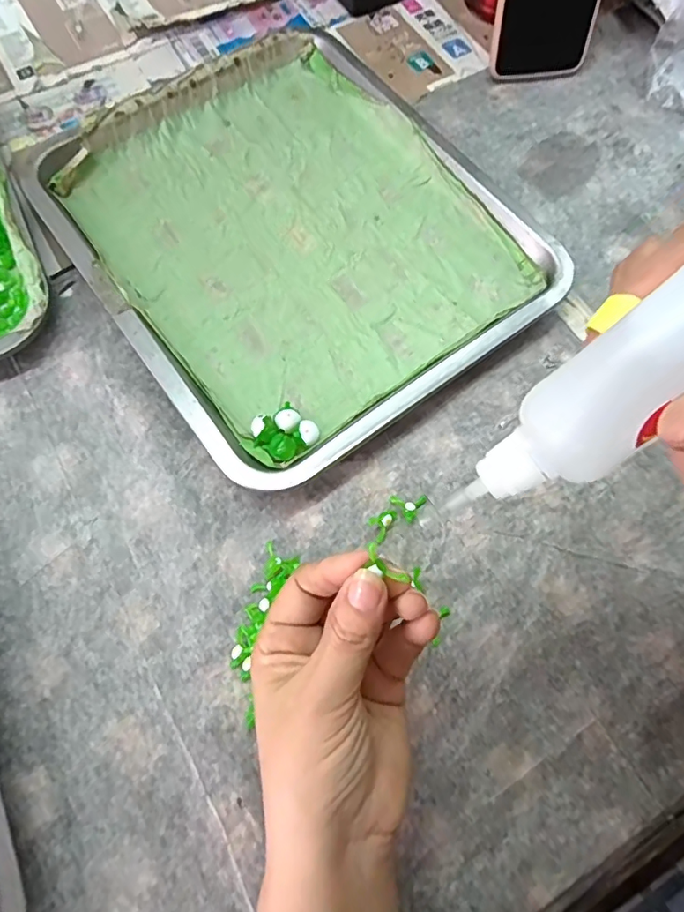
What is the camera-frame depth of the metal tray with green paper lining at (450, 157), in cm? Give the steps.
Opposite edges: (149, 90), (389, 427)
Real span parallel to the image plane ~ 28.0 cm
Apparent span = sqrt((389 - 149)**2 + (427 - 90)**2) = 414 px
Focal length ~ 510 px
Distance from the camera = focal length * real span / apparent span = 510 * 28.0 / 414 = 34.5 cm
